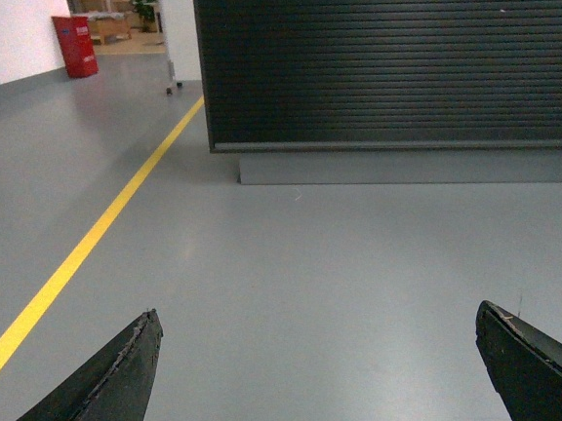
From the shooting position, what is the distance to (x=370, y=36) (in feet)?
3.909

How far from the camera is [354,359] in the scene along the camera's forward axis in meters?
0.790

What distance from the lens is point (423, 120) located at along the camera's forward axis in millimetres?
1300

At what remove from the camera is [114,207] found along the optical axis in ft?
4.542

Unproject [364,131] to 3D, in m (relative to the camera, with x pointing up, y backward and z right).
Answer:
(0.265, -1.318, 0.277)

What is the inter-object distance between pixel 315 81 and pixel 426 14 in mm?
369

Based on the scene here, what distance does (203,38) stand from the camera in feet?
3.978

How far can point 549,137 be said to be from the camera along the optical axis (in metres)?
1.330

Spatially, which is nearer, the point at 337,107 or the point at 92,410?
the point at 92,410

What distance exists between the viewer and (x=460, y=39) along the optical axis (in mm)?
1193

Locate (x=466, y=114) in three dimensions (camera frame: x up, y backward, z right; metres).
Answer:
(0.315, -1.292, 0.608)

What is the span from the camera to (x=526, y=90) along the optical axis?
1.261 m

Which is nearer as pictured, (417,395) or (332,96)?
(417,395)

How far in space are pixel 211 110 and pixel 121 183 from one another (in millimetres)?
529

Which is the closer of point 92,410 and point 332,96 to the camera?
point 92,410

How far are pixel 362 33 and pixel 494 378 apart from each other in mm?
1253

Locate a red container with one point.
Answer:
(75, 45)

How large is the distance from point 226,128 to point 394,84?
0.559 metres
